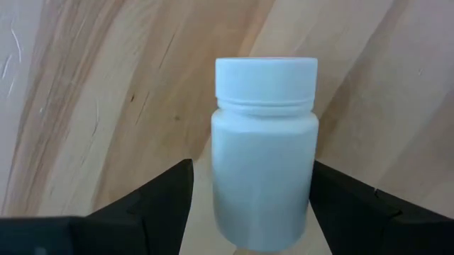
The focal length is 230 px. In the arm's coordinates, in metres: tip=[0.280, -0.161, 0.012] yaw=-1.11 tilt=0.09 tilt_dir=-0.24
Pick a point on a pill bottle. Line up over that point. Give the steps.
Pill bottle: pixel (264, 148)
Where the gripper would land: (250, 169)
Gap right in the image ≈ 0.001 m
Gap up in the image ≈ 0.020 m
Image right, in the arm's axes = (cos(yaw), sin(yaw)) = (cos(-1.11), sin(-1.11)) = (0.445, -0.896)
Image up, in the arm's axes = (-sin(yaw), cos(yaw)) = (0.896, 0.445)
Move = gap right * image right + gap up * image up = 0.001 * (0.445, -0.896) + 0.020 * (0.896, 0.445) = (0.018, 0.008) m
Goal = tip + move = (0.280, -0.161) + (0.018, 0.008) = (0.298, -0.153) m
Length of the move = sqrt(0.018^2 + 0.008^2) = 0.01970 m
Lined up before moving (within 0.02 m)? 0.01970 < 0.02, so yes
